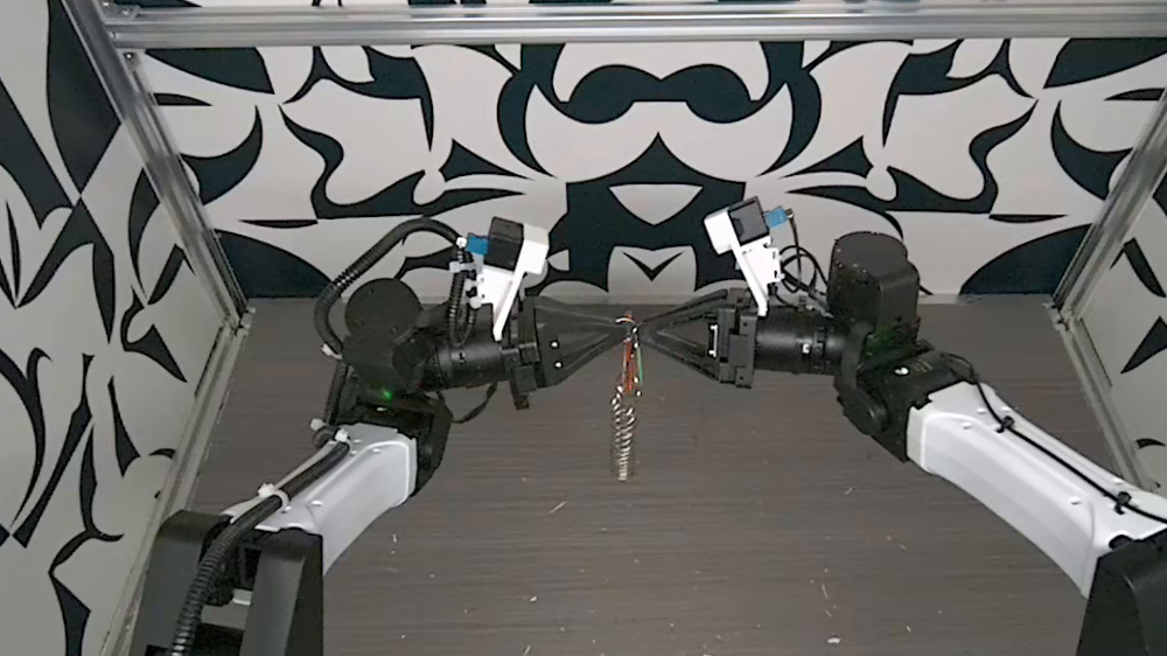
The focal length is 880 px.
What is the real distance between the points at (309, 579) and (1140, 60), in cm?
105.4
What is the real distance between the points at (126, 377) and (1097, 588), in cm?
98.2
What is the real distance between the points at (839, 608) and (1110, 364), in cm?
57.5
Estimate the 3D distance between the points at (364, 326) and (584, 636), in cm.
43.5
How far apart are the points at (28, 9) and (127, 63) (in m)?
0.103
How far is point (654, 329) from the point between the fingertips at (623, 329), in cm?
2.6
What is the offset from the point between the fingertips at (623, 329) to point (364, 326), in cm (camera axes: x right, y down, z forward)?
-19.6, 0.4, -9.2
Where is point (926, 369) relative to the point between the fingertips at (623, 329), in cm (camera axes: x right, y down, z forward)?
22.9, 3.6, -8.7
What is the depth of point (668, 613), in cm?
94.7
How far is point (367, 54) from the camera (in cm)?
100.3
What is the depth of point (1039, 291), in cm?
128.6
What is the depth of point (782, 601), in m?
0.957
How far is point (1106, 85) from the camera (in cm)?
104.9
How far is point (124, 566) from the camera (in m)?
1.032
